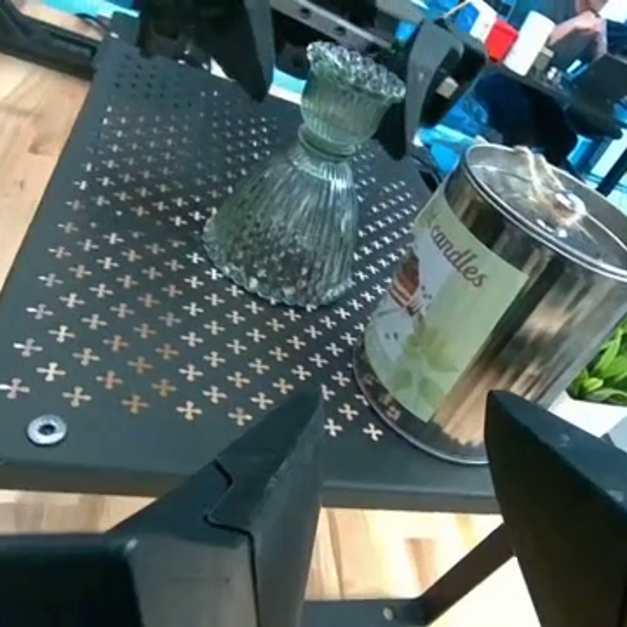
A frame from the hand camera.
The rack at x=124, y=349 lies ahead of the gripper tips, along the gripper axis, by 72 millimeters.
With the gripper as reference, the rack at x=124, y=349 sits to the left.
